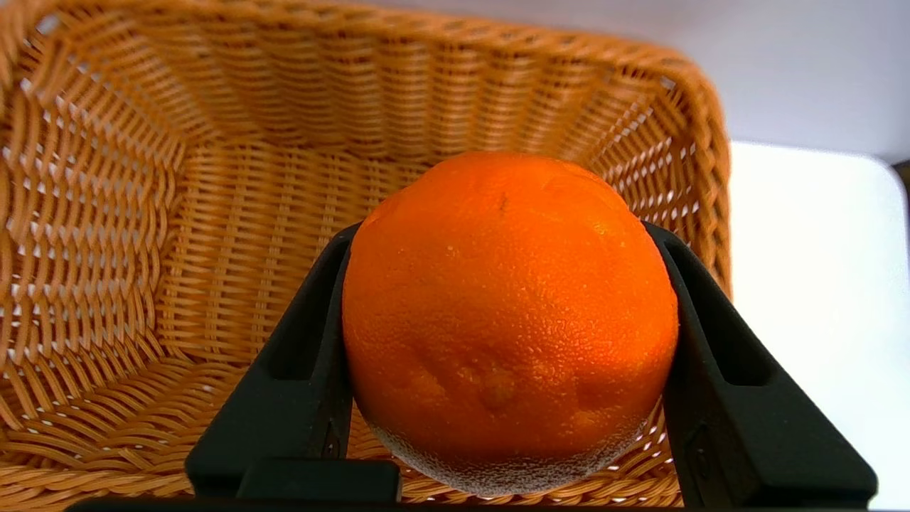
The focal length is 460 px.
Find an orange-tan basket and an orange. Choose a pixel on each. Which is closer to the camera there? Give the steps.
Orange-tan basket: at (219, 121), depth ≈ 24.2 cm
Orange: at (510, 299), depth ≈ 7.8 cm
Comparison: 7.8 < 24.2
Answer: orange
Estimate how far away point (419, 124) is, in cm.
23.6
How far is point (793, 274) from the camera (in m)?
0.290
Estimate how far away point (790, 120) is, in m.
0.275
